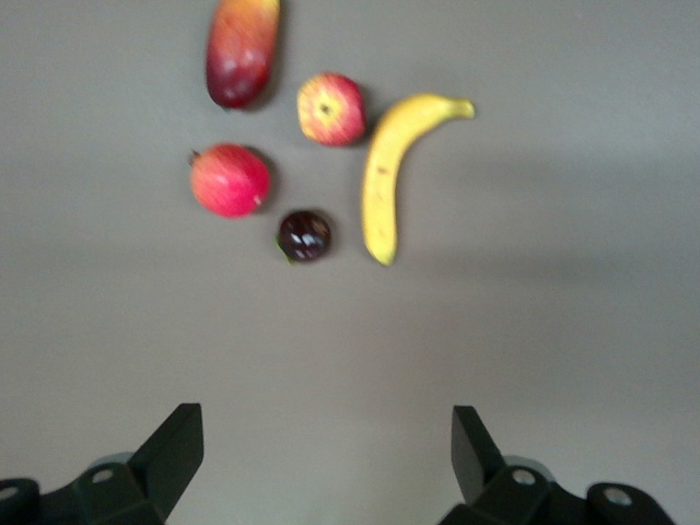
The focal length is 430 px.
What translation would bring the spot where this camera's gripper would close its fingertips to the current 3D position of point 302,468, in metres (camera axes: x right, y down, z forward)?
(-0.063, 0.226, 0.440)

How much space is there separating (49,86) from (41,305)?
0.282 m

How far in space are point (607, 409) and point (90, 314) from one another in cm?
68.2

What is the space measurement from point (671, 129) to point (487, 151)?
18.3 centimetres

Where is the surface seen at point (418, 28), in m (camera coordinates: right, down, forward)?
(0.066, -0.242, 0.428)

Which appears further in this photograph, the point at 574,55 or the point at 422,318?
the point at 422,318

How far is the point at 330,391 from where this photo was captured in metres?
0.561

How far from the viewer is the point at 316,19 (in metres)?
0.435

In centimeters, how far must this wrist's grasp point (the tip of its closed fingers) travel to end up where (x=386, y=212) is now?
31.3

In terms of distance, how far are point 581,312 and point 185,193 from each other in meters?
0.488

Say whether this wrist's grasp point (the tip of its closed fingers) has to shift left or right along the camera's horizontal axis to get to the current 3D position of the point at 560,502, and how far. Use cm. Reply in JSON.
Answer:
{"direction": "right", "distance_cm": 6.0}

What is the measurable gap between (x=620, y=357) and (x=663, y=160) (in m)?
0.230

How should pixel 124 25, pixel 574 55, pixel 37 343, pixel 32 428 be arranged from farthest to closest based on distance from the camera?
pixel 32 428
pixel 37 343
pixel 124 25
pixel 574 55

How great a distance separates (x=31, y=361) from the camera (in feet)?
1.952

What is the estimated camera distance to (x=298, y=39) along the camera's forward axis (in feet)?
1.452

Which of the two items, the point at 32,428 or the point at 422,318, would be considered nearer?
the point at 422,318

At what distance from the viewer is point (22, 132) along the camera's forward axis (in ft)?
1.637

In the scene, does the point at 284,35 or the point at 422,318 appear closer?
the point at 284,35

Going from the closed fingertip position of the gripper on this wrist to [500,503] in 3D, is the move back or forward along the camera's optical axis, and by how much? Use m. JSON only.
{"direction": "back", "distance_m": 0.071}

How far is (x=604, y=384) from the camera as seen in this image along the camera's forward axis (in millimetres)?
518

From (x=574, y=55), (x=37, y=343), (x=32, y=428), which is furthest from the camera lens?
(x=32, y=428)

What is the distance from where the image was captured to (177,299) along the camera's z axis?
545 millimetres

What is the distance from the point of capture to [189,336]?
55.9cm

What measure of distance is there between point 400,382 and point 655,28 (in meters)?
0.464

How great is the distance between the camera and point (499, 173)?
18.10 inches

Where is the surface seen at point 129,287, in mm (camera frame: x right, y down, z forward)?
(-290, 26, 546)

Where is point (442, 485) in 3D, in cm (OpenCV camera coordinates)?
(12.4, 30.3, 58.7)
